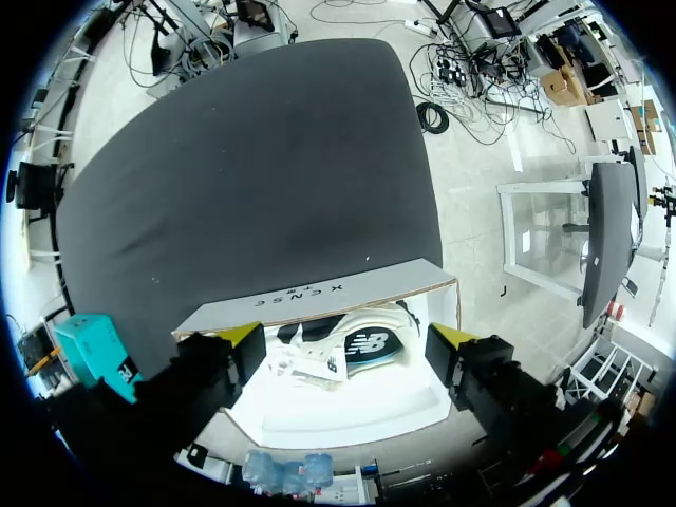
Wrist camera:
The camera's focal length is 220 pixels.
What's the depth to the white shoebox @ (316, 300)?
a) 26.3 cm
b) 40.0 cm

a

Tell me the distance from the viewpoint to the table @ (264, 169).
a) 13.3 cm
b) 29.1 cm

b

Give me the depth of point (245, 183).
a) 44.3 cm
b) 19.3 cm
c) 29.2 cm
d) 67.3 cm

c

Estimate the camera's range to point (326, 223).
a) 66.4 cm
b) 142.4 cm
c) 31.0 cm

c

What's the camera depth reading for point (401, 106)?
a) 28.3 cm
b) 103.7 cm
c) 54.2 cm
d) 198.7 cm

a

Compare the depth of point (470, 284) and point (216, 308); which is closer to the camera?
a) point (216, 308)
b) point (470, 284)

a

